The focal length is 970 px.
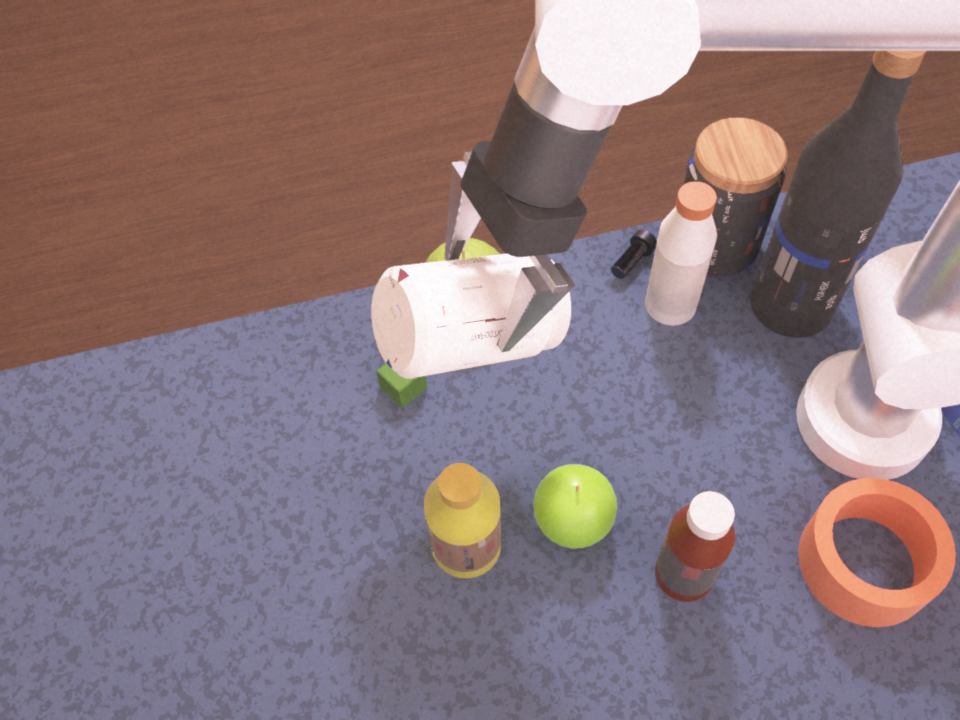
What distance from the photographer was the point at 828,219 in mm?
744

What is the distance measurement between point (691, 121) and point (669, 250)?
52.50 inches

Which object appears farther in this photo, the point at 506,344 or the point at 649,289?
the point at 649,289

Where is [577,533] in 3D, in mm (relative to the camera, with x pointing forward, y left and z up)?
(740, -74, -132)

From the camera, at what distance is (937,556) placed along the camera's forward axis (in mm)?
720

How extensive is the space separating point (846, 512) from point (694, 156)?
12.64 inches

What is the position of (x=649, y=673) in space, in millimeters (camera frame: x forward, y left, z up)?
(729, -127, -235)

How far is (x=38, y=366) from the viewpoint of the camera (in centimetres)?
88.5

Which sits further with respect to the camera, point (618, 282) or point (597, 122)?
point (618, 282)

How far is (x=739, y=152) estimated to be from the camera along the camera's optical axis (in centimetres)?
82.2

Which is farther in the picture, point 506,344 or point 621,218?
point 621,218

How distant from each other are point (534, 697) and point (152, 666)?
0.291 m

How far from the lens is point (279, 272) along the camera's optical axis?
1867 millimetres

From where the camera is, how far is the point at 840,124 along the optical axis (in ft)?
2.316

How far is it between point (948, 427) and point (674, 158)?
125.3 cm

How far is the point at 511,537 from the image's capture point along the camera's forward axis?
0.788 m

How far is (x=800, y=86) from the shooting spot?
6.850ft
